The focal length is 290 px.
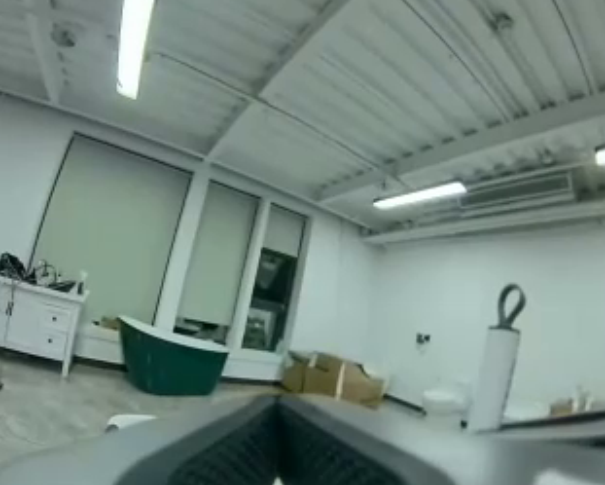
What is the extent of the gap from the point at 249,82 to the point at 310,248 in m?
2.456

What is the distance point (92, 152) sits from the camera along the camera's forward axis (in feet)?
8.949

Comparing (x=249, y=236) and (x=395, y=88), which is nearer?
(x=395, y=88)

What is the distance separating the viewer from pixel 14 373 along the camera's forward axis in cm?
157.4

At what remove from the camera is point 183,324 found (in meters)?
3.171

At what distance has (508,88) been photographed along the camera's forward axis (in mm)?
1777

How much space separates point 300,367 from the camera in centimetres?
332.5

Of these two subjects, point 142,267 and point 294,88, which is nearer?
point 294,88

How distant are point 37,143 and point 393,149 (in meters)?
3.778

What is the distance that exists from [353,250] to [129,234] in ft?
10.531

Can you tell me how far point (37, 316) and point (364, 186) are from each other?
3.536 metres

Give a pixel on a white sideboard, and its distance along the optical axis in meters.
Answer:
[37,318], 1.865 meters

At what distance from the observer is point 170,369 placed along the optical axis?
2385mm

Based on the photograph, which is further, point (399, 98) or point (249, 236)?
point (249, 236)

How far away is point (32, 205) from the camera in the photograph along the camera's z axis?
2284 mm

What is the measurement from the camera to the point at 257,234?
3734 millimetres

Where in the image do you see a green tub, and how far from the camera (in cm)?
[168, 357], 235.4 cm

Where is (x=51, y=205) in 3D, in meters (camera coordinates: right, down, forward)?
(-2.660, -0.418, 2.449)

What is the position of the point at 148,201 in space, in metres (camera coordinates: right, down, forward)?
(-1.763, -0.485, 3.069)
